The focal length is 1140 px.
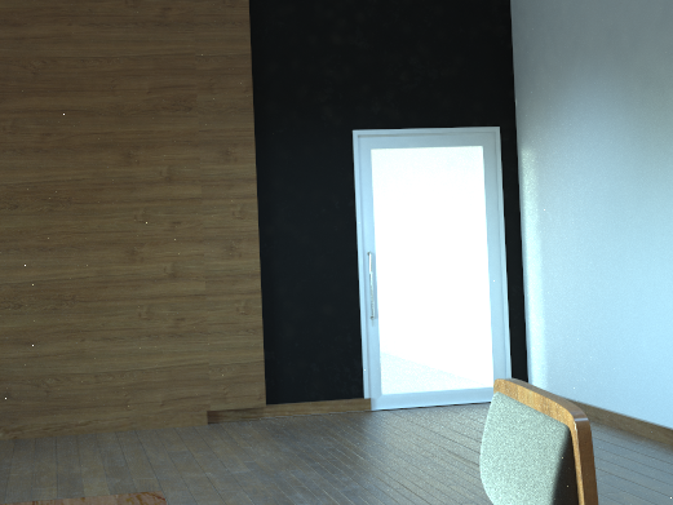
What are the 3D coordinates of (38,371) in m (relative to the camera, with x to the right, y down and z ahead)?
(-2.15, 0.86, 8.16)

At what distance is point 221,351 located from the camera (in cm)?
849

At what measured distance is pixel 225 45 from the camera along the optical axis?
8484mm

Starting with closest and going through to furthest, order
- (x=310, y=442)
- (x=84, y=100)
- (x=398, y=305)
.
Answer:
1. (x=310, y=442)
2. (x=84, y=100)
3. (x=398, y=305)

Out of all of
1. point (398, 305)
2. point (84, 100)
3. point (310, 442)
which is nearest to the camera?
point (310, 442)

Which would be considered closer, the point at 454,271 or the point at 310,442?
the point at 310,442

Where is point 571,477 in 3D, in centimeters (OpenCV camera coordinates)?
(29, 28, 146)

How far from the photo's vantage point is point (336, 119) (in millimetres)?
8800

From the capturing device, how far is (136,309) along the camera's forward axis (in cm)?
833

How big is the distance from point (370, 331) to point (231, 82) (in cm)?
218

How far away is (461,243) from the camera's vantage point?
29.8ft

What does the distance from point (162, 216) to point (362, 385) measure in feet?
6.63

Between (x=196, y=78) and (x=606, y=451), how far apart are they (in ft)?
12.8

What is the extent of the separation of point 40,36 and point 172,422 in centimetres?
298

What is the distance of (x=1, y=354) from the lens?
26.6ft

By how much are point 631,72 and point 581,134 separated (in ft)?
2.59

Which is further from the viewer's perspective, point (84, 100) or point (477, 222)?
point (477, 222)

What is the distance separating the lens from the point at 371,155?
889 cm

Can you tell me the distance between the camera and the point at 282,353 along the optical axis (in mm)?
8699

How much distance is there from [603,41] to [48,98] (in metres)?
3.90

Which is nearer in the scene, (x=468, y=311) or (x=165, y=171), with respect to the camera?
(x=165, y=171)

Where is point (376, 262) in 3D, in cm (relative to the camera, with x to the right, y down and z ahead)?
(31, 8, 891)

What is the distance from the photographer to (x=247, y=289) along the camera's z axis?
336 inches
